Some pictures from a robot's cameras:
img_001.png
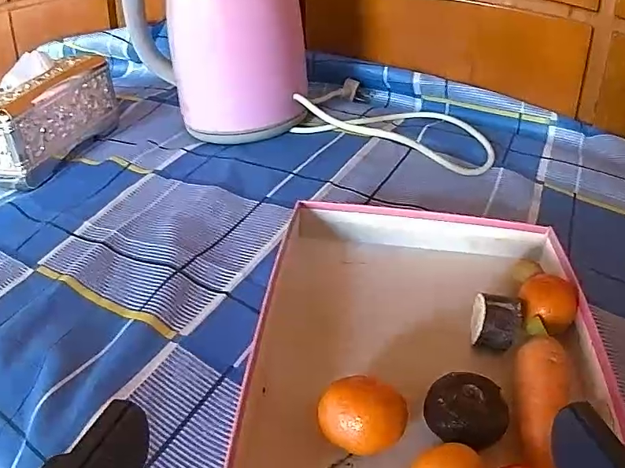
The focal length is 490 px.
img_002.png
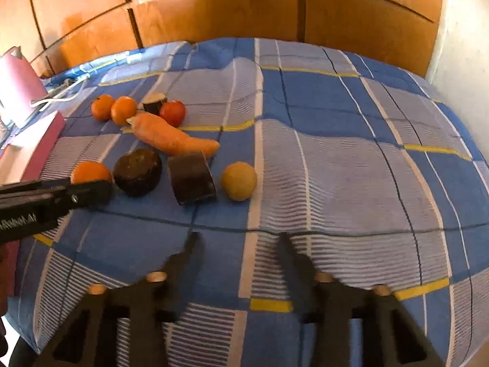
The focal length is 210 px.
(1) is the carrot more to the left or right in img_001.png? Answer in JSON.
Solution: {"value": "right"}
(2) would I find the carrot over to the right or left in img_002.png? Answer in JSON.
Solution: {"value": "left"}
